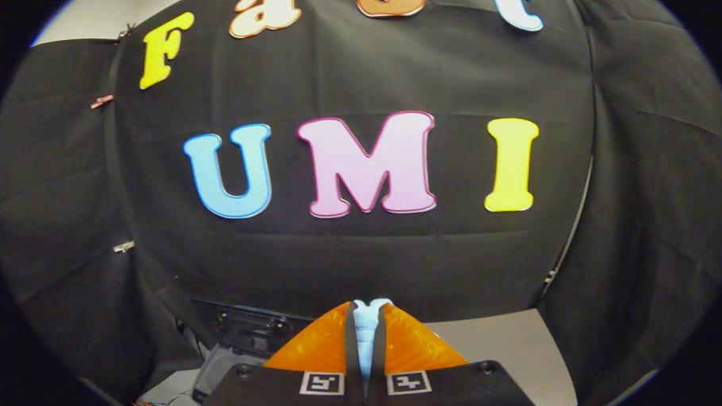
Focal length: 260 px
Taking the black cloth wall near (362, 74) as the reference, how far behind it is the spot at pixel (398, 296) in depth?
Approx. 8.6 inches

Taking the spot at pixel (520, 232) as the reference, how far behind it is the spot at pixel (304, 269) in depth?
Approx. 4.6 inches

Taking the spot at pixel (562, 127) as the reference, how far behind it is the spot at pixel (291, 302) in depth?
Approx. 11.8 inches

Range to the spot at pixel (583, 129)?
Approx. 21.6 inches

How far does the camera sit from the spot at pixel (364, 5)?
Approx. 19.9 inches

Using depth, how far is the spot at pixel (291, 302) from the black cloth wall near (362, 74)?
Approx. 34.3 inches

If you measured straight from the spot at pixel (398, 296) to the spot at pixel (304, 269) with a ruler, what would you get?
Approx. 12.7 inches

